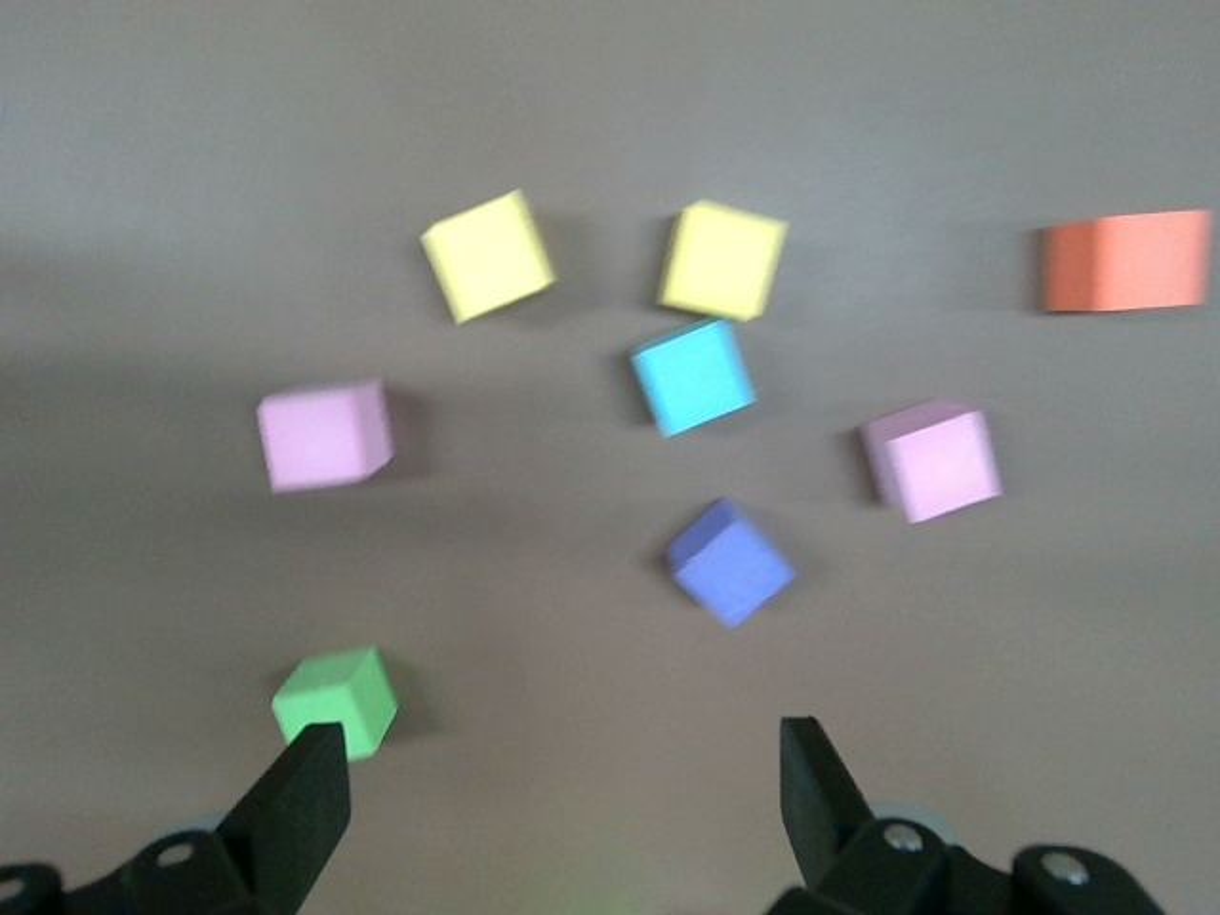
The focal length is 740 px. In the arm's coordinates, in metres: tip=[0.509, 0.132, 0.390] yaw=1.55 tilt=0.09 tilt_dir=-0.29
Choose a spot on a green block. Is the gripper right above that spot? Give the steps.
Green block: pixel (336, 698)
Where the gripper would land: (607, 431)
Offset right in the picture ≈ -0.196 m
Offset up in the picture ≈ -0.183 m
Picture right, in the arm's axes = (cos(yaw), sin(yaw)) = (cos(1.55), sin(1.55)) = (0.021, 1.000)
Picture up, in the arm's axes = (-sin(yaw), cos(yaw)) = (-1.000, 0.021)
Move = offset right · picture right + offset up · picture up = -0.196 · (0.021, 1.000) + (-0.183) · (-1.000, 0.021) = (0.179, -0.200) m
New position = tip + move = (0.509, 0.132) + (0.179, -0.200) = (0.688, -0.068) m
Length of the move = √(0.179² + (-0.200)²) = 0.268 m
Lined up (within 0.02 m)? 0.268 ≥ 0.02, so no
